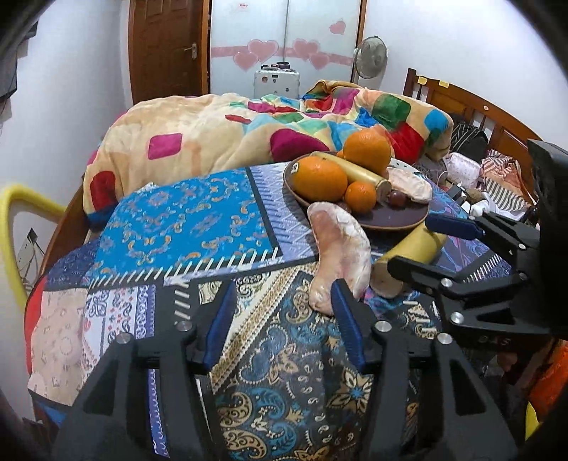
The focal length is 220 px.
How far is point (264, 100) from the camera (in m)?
0.944
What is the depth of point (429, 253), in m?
0.167
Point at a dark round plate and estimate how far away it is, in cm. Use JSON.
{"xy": [381, 218], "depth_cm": 23.0}
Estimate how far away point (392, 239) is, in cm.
21.6
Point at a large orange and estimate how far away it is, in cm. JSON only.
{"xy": [318, 179], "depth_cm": 21.5}
